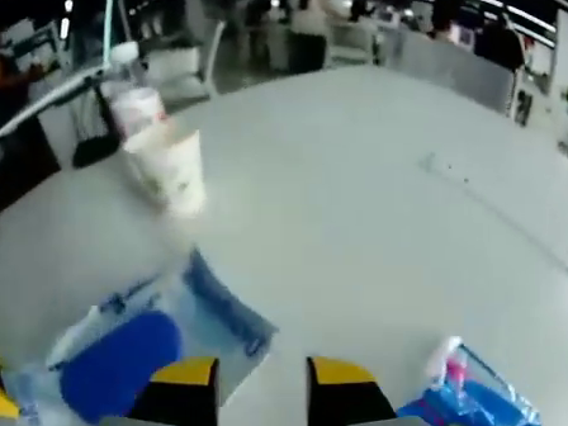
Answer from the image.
the surface at x=119, y=386 depth from viewpoint: 4.8 in
the surface at x=440, y=353 distance from viewpoint: 5.9 in
the surface at x=294, y=325 observed depth: 6.8 in
depth at the surface at x=48, y=123: 43.9 in
the surface at x=307, y=81 observed depth: 24.6 in
